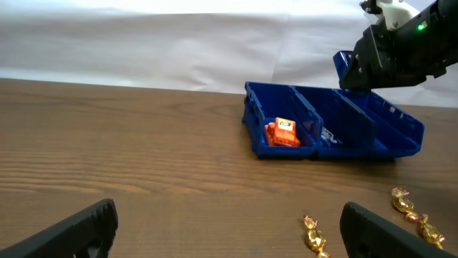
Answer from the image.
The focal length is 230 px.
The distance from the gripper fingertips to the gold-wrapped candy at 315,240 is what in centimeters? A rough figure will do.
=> around 22 centimetres
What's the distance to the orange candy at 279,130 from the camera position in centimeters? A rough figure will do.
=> around 40 centimetres
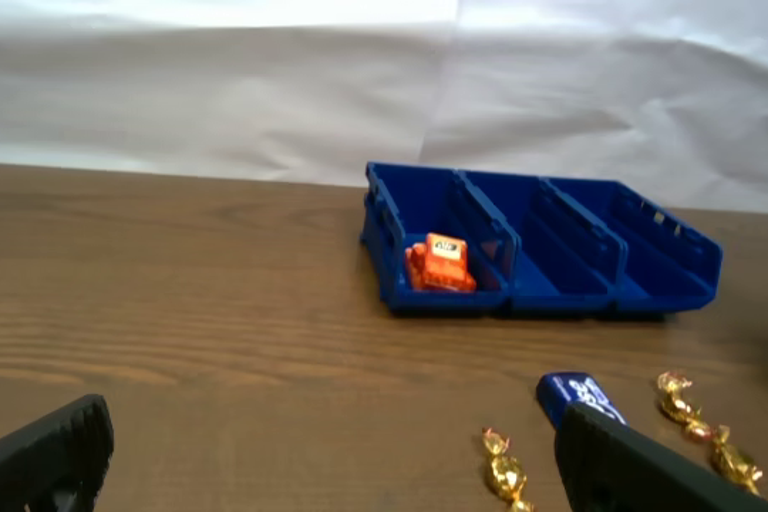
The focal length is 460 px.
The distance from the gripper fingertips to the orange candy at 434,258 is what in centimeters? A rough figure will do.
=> around 32 centimetres
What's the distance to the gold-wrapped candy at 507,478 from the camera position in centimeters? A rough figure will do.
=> around 27 centimetres
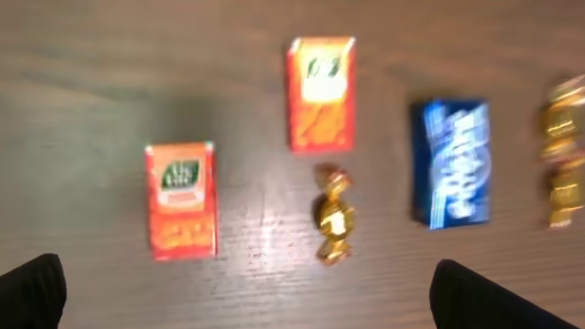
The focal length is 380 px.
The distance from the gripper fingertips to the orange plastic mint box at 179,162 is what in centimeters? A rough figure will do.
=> around 12 centimetres
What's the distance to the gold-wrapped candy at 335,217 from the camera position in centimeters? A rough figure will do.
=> around 23 centimetres
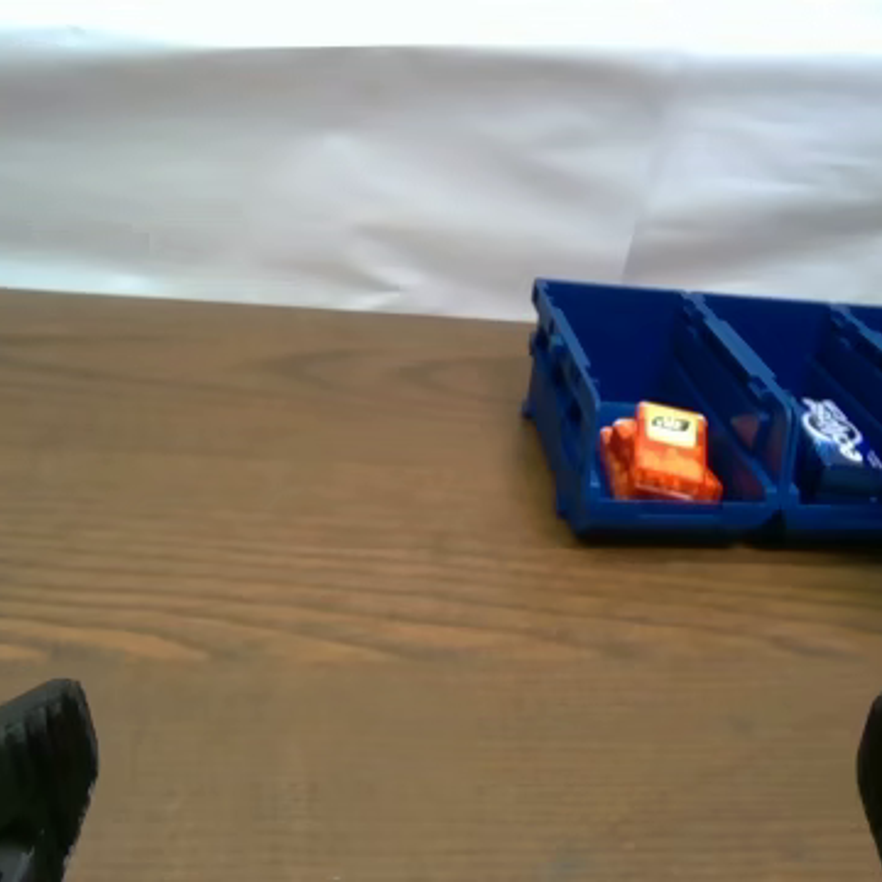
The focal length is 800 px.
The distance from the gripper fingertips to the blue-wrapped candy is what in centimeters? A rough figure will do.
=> around 36 centimetres
